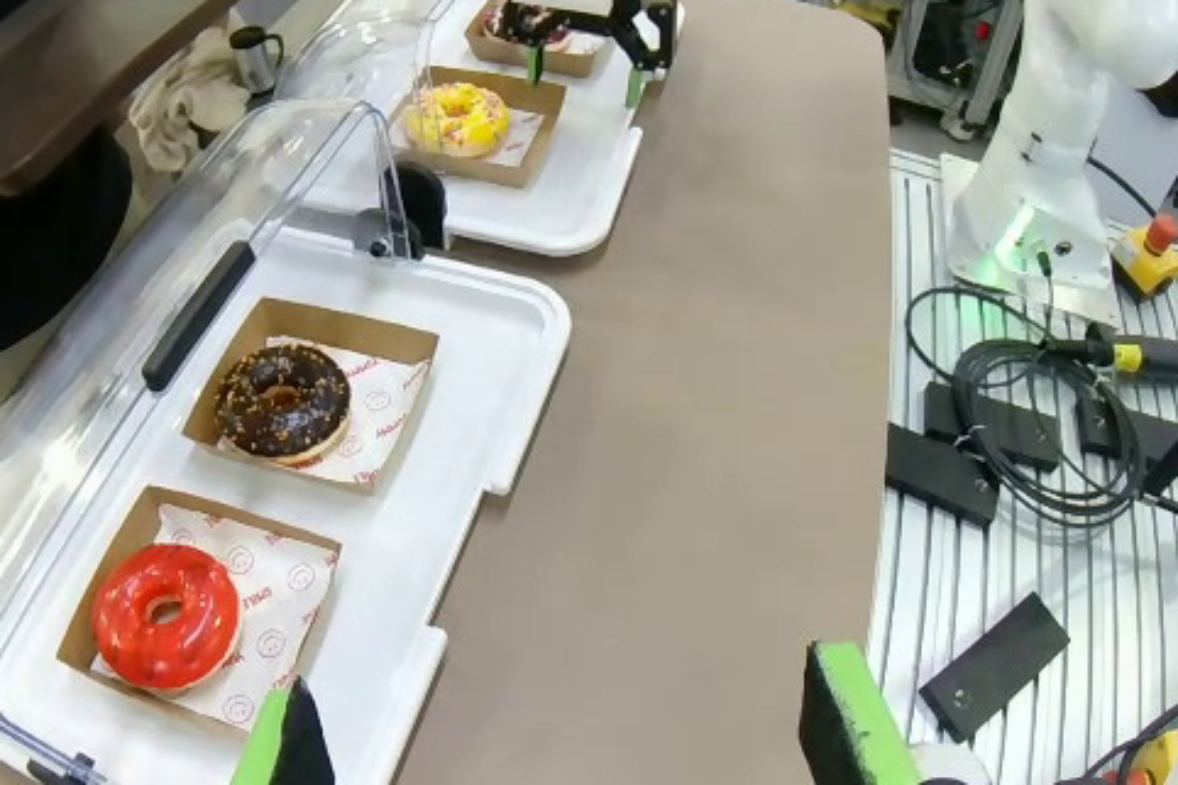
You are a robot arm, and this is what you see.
Suppose a depth sensor's output is colored so far things are bright and near things are dark. Which of the red donut at (167, 610) or the yellow donut at (453, 118) shows up darker?
the red donut
If the camera focused exactly on the yellow donut at (453, 118), would the red donut at (167, 610) be blurred because it lies behind the focus or in front of the focus?
in front of the focus
If you spun the picture half a turn, which of the chocolate donut at (284, 394) or the red donut at (167, 610) would sit lower in the frame?
the chocolate donut
To set a cup at the far right of the pair in the image, next to which object should it go, the red donut at (167, 610) or the yellow donut at (453, 118)?
the yellow donut
